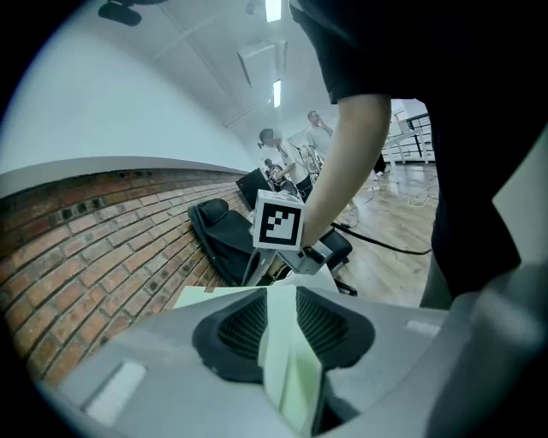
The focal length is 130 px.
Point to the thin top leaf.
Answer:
(287, 358)

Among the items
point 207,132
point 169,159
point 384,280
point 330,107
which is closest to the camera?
point 169,159

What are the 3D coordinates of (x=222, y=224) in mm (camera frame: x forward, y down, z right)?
(762, 4, -340)

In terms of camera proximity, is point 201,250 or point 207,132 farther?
point 207,132

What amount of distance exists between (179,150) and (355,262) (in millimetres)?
1713

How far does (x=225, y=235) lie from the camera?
687mm

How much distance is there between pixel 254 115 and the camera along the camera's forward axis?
2.670 meters

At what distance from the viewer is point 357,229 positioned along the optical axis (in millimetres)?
1514

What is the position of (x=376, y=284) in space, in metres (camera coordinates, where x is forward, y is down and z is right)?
(0.819, 0.476, 0.774)

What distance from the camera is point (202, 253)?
0.714 metres

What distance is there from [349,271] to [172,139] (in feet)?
5.750

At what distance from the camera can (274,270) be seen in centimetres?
19.7

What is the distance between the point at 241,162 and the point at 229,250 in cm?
209.0

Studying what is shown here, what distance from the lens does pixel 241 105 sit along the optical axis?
7.017 feet

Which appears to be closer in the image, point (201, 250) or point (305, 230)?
point (305, 230)

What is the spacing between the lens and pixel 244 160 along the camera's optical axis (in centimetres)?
253.0

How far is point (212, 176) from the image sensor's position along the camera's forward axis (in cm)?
127.7

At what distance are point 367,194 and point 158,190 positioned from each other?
2.885m
